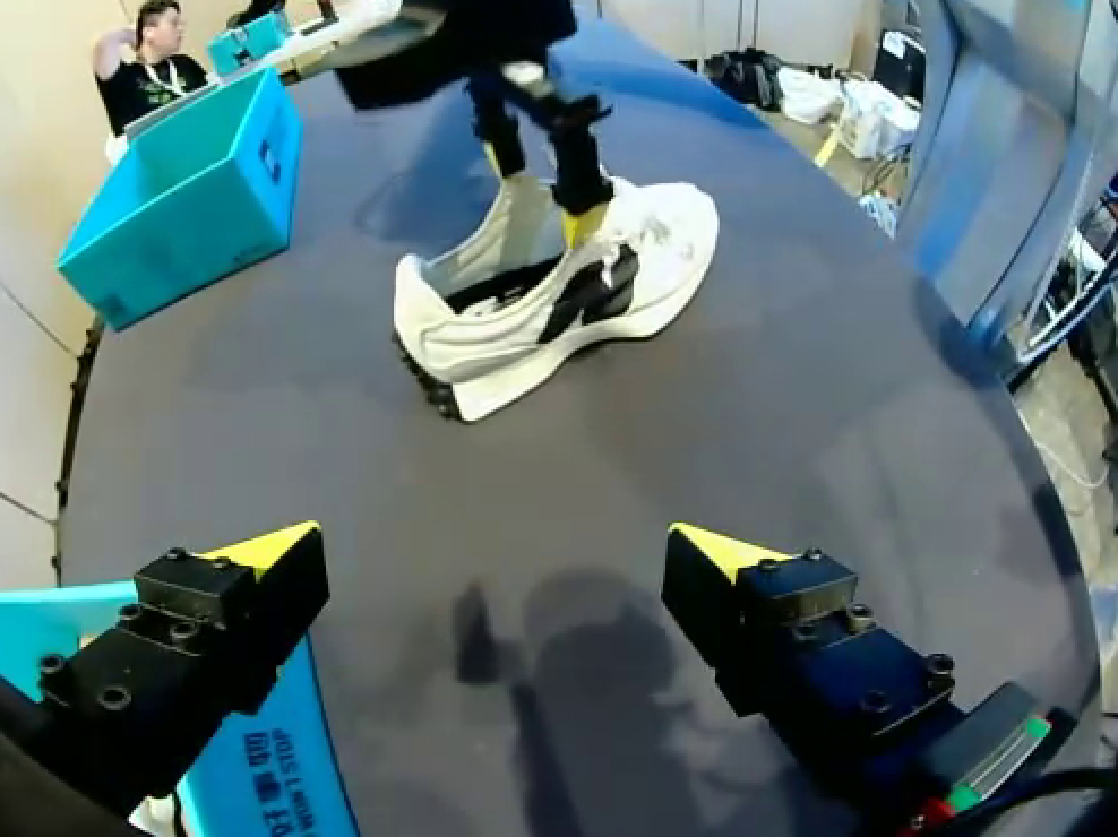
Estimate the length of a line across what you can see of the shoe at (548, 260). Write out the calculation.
True size ≈ 13.5 cm
Endpoints: (509, 179), (590, 346)
Size in pixels = √((590 − 509)² + (346 − 179)²) = 186 px
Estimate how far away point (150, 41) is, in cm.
120.1
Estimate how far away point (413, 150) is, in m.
0.597
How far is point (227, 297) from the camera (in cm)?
49.5
